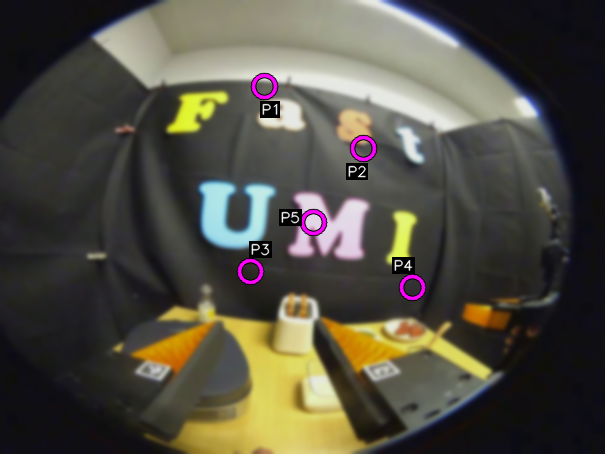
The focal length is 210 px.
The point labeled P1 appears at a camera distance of 86.0 cm.
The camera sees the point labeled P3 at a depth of 81.0 cm.
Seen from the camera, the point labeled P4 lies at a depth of 86.4 cm.
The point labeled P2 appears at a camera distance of 91.2 cm.
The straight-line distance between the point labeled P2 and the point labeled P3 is 85.0 cm.
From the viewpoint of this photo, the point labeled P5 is 88.1 cm away.
